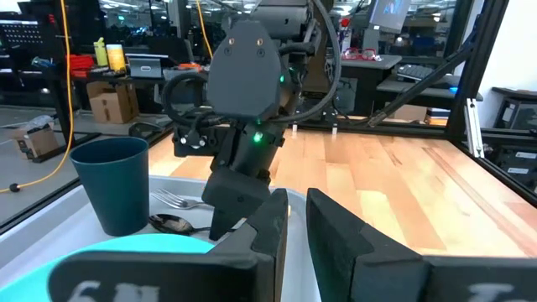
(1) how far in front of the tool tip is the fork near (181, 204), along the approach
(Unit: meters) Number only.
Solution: 0.27
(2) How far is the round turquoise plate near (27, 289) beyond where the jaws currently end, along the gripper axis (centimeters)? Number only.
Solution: 9
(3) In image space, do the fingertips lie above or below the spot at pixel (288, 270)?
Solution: above
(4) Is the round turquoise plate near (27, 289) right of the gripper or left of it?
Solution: left
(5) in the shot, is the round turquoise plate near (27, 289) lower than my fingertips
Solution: yes
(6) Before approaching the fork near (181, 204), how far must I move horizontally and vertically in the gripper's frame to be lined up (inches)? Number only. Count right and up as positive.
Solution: (-6, -6)
